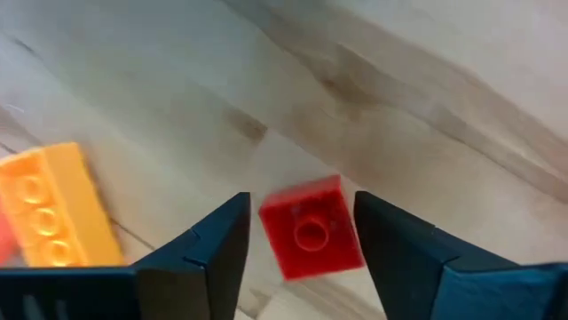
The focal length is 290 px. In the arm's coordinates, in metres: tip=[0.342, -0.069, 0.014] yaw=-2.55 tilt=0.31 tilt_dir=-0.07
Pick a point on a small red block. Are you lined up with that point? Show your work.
Small red block: pixel (310, 237)
Spot straight below the gripper: (310, 208)
Gap right in the image ≈ 0.000 m
Gap up in the image ≈ -0.011 m
Image right, in the arm's axes = (cos(yaw), sin(yaw)) = (cos(-2.55), sin(-2.55)) = (-0.830, -0.558)
Image up, in the arm's axes = (-sin(yaw), cos(yaw)) = (0.558, -0.830)
Move = gap right × image right + gap up × image up = 0.000 × (-0.830, -0.558) + (-0.011) × (0.558, -0.830) = (-0.006, 0.009) m
New position = tip + move = (0.342, -0.069) + (-0.006, 0.009) = (0.336, -0.060) m
Distance to move = √((-0.006)² + 0.009²) = 0.011 m
Lined up (within 0.02 m)? 0.011 < 0.02, so yes
